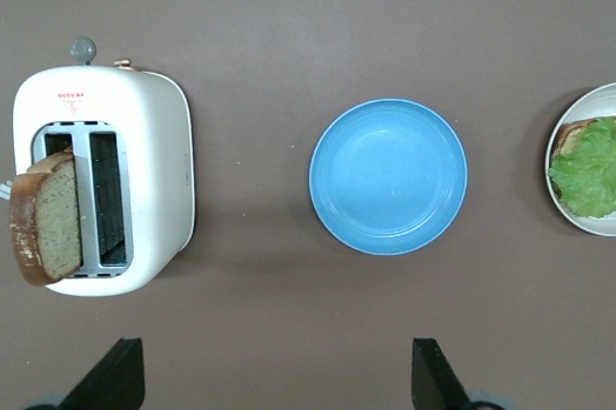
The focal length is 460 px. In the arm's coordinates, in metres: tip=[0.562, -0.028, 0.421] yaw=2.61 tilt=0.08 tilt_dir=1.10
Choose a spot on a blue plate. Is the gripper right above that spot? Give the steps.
Blue plate: at (389, 177)
Where the gripper would land: (298, 166)
Offset right in the picture ≈ 0.117 m
Offset up in the picture ≈ -0.017 m
Picture right, in the arm's axes = (cos(yaw), sin(yaw)) = (cos(2.61), sin(2.61)) = (-0.862, 0.507)
Picture up, in the arm's axes = (-sin(yaw), cos(yaw)) = (-0.507, -0.862)
Move = offset right × picture right + offset up × picture up = 0.117 × (-0.862, 0.507) + (-0.017) × (-0.507, -0.862) = (-0.092, 0.074) m
New position = tip + move = (0.562, -0.028) + (-0.092, 0.074) = (0.470, 0.046) m
Length of the move = √((-0.092)² + 0.074²) = 0.118 m
Lined up (within 0.02 m)? 0.118 ≥ 0.02, so no
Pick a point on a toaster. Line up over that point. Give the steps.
Toaster: at (159, 170)
Where the gripper would land: (298, 166)
Offset right in the picture ≈ -0.132 m
Offset up in the picture ≈ 0.021 m
Picture right, in the arm's axes = (cos(yaw), sin(yaw)) = (cos(2.61), sin(2.61)) = (-0.862, 0.507)
Picture up, in the arm's axes = (-sin(yaw), cos(yaw)) = (-0.507, -0.862)
Move = offset right × picture right + offset up × picture up = -0.132 × (-0.862, 0.507) + 0.021 × (-0.507, -0.862) = (0.103, -0.085) m
New position = tip + move = (0.562, -0.028) + (0.103, -0.085) = (0.665, -0.113) m
Length of the move = √(0.103² + (-0.085)²) = 0.134 m
Lined up before the move (within 0.02 m)? 0.134 ≥ 0.02, so no
